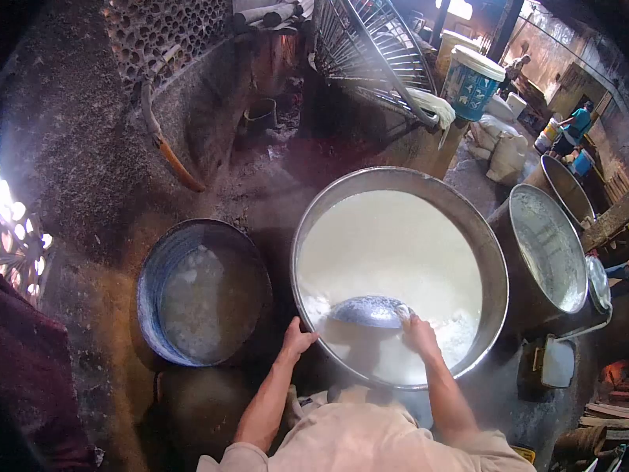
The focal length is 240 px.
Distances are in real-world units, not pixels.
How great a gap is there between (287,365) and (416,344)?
29.5 centimetres

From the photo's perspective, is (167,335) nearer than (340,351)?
No

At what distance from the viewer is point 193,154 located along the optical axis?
1.299m

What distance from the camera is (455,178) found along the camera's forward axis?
197.7 centimetres

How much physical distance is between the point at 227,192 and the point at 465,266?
156.8 centimetres

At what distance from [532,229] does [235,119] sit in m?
2.374

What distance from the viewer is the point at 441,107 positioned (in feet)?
3.082

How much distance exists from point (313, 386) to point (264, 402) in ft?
0.743

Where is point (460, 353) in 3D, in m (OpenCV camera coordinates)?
(0.481, 0.399, 0.637)

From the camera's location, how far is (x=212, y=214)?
160.0 cm

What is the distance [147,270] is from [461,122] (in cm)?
173.2

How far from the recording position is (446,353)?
2.102 feet

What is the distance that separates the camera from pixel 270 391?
41.3cm

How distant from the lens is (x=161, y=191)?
1038 millimetres

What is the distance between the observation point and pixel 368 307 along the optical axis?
2.049 feet

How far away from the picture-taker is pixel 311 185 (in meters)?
1.710

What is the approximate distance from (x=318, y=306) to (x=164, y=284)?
30.04 inches

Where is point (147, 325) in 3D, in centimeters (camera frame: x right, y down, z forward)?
(-67.8, 34.6, 74.9)

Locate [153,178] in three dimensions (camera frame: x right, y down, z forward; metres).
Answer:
(-0.771, -0.271, 0.946)
